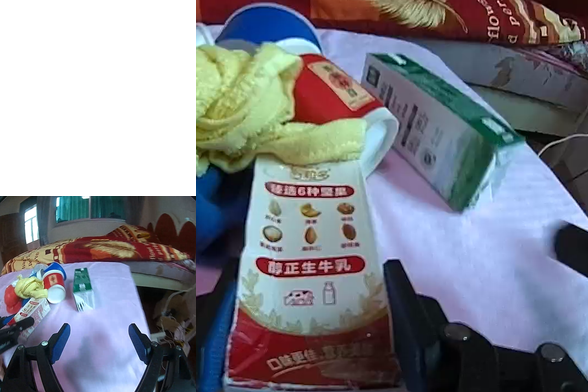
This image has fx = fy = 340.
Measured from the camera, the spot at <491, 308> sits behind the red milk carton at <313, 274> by 2.3in.
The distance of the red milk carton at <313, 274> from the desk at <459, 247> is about 4.2in.
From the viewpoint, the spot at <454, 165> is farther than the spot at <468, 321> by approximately 2.0in.
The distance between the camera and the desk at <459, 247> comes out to 7.6in.
